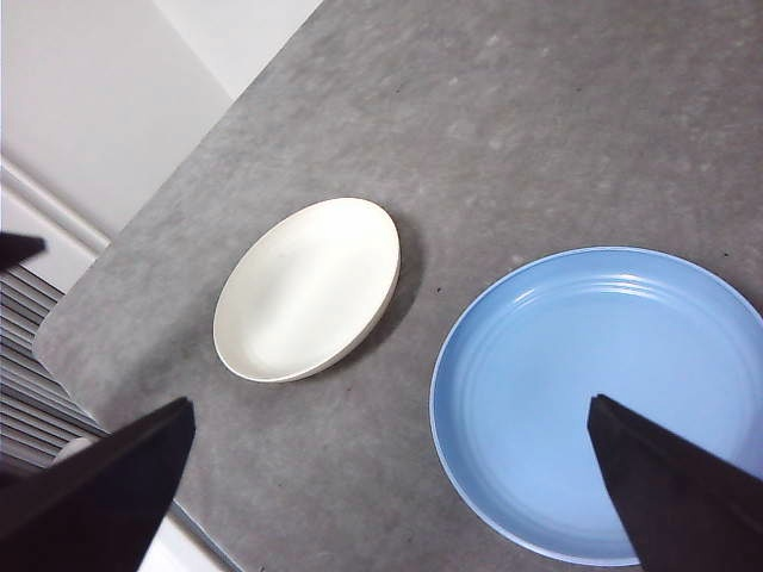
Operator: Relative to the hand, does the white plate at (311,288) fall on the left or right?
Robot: left
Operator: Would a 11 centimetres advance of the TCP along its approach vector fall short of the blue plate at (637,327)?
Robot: yes
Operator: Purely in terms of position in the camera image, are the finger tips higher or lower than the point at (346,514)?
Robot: higher
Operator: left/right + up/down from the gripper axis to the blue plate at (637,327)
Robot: right 15.8 centimetres, down 8.0 centimetres
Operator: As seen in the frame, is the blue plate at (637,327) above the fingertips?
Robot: yes
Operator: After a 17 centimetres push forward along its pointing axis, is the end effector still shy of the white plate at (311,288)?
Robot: yes
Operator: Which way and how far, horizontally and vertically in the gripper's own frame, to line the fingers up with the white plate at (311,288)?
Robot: left 7.7 centimetres, down 11.9 centimetres
